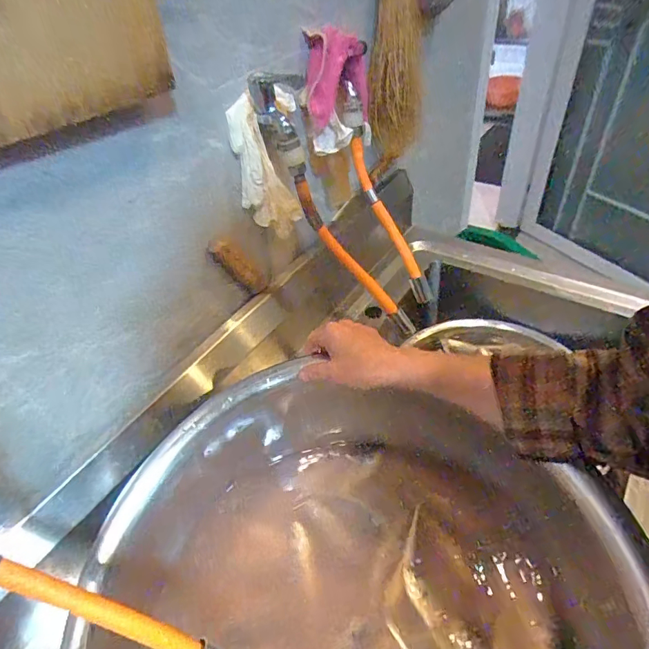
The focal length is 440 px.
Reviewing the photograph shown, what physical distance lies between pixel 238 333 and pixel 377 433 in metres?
0.28

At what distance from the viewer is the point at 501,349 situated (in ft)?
2.85

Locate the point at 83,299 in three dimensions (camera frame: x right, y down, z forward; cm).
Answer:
(-27.2, -2.9, 49.8)

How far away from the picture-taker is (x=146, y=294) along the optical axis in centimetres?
55.4

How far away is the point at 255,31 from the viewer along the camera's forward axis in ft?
1.62

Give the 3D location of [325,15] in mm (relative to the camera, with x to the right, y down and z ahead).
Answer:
(1, -426, 606)

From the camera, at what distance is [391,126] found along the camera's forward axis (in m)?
0.79

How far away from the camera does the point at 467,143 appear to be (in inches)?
45.09

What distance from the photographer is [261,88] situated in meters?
0.51

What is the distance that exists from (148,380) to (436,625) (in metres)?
0.43

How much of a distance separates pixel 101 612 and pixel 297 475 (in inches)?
11.12

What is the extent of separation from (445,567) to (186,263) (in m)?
0.47

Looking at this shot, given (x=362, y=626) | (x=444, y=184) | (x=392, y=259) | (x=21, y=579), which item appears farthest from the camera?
(x=444, y=184)

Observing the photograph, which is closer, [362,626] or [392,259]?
[362,626]

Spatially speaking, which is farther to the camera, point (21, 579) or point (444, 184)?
point (444, 184)

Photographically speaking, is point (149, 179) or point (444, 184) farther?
point (444, 184)

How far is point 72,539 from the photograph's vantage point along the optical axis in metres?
0.48

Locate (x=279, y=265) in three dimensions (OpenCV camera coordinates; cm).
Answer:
(-6.7, -8.9, 66.6)

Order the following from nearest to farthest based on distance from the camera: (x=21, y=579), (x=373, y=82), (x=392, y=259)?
(x=21, y=579), (x=373, y=82), (x=392, y=259)

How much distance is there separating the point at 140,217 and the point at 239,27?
0.23 metres

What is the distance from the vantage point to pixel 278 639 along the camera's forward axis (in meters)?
0.48

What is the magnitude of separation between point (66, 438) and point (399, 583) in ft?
1.33

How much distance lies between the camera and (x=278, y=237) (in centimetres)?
62.9
